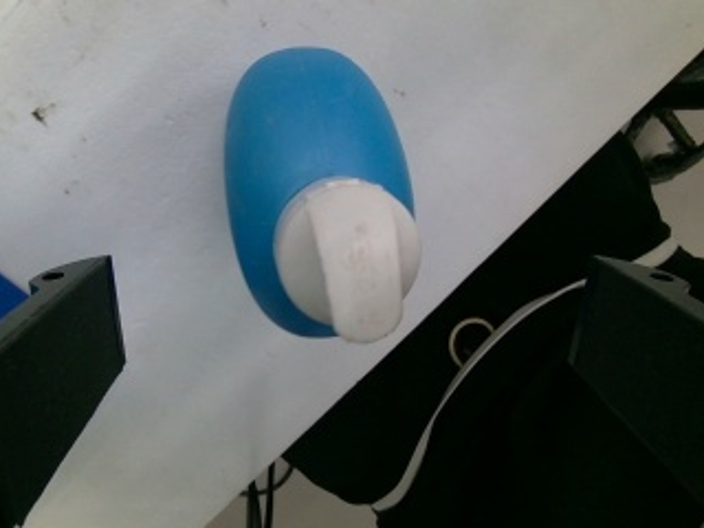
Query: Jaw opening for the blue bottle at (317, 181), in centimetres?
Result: 4.8 centimetres
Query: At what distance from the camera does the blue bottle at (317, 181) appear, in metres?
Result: 0.114 metres
